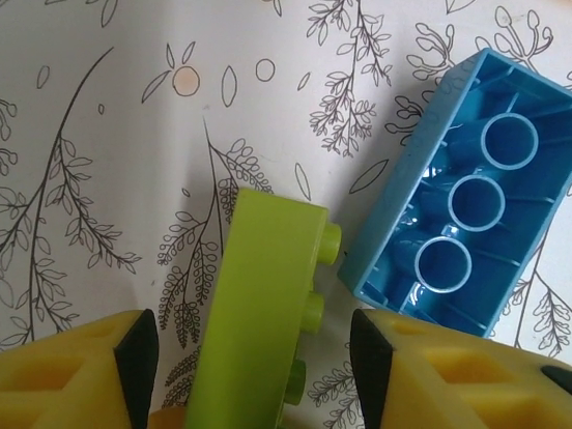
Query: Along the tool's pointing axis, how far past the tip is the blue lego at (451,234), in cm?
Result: approximately 1.5 cm
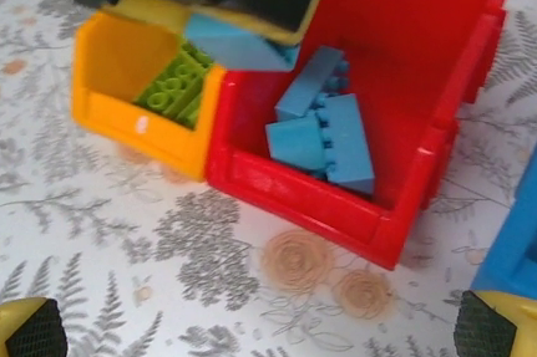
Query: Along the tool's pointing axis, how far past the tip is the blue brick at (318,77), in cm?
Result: approximately 23.7 cm
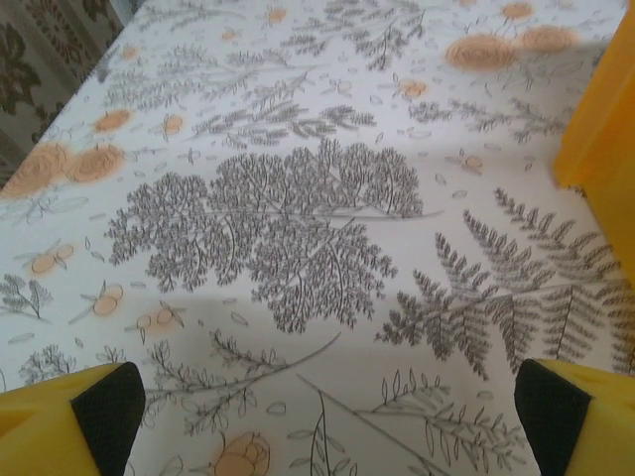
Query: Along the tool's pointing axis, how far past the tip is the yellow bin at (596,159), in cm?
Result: approximately 8.3 cm
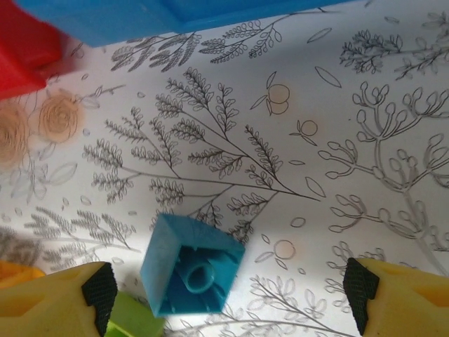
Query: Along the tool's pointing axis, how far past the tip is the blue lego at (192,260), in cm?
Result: approximately 1.4 cm
